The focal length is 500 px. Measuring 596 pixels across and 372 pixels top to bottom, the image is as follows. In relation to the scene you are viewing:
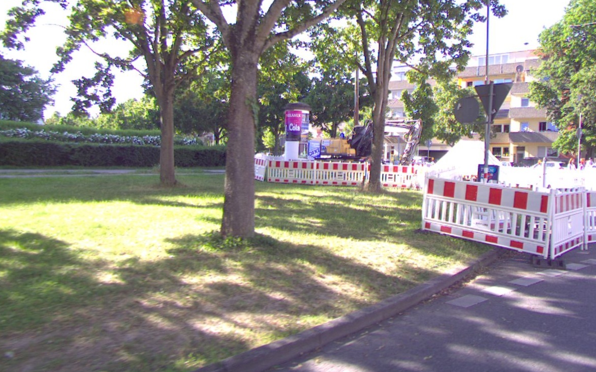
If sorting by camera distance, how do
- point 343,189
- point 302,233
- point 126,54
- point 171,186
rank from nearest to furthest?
point 302,233, point 171,186, point 343,189, point 126,54

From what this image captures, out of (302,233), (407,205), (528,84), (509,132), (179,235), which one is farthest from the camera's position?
(509,132)

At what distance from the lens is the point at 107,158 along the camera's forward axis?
93.1 feet

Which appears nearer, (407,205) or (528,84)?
(407,205)

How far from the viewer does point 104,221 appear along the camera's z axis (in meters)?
9.04

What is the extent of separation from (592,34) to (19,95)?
161 ft

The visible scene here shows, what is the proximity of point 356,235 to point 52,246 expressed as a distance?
4.56 metres

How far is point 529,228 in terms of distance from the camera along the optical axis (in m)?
11.3

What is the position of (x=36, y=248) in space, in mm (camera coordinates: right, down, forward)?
(-3583, 819, 6980)

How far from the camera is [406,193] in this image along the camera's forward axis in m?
16.9

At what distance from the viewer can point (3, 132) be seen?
29514 millimetres

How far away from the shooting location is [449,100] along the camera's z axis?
2210 inches

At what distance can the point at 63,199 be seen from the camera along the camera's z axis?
1265 cm

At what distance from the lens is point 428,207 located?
9145 mm

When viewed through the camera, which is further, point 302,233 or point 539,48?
point 539,48

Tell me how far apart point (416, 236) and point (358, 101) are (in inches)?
1104

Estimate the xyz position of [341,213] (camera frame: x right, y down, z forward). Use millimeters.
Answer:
(946, 574, 11090)

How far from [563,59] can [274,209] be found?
49438mm

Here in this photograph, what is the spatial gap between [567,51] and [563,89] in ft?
13.8

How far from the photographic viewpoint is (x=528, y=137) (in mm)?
56729

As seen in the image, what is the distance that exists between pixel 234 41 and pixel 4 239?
432 cm

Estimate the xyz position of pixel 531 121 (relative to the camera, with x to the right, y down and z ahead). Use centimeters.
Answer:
(2695, -719, 5781)
